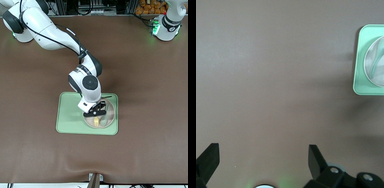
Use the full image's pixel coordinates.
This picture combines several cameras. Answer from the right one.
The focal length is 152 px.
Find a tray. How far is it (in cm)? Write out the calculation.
Location: (358, 58)
Edges: (375, 24), (375, 95)
Apparent size = 95 - 24 = 71 px
True size ≈ 27.0 cm
Depth = focal length · true size / apparent size = 152 · 27.0 / 71 = 57.8 cm
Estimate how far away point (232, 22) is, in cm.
56.7
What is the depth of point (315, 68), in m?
0.598
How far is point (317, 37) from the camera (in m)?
0.576
